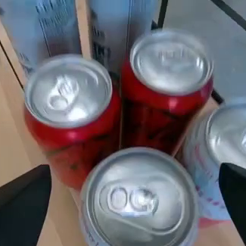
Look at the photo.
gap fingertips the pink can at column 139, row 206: 0.7 inches
